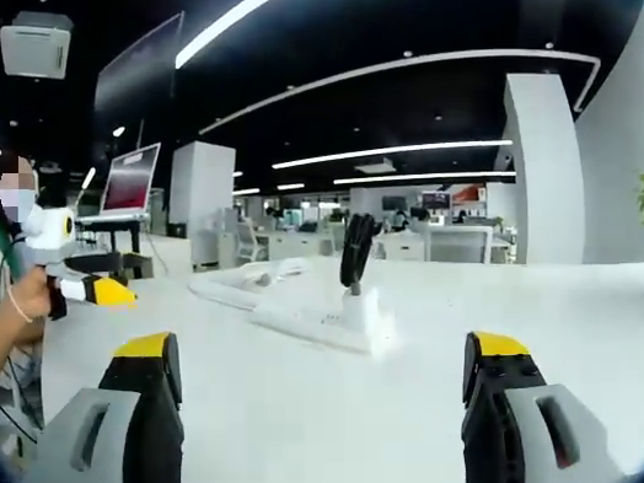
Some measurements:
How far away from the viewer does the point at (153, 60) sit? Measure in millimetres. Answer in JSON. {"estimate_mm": 584}
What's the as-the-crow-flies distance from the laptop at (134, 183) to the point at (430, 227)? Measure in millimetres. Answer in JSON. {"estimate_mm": 1601}
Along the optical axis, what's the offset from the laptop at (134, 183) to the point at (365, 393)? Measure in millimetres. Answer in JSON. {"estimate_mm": -494}
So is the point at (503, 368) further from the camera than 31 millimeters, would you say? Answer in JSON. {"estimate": true}
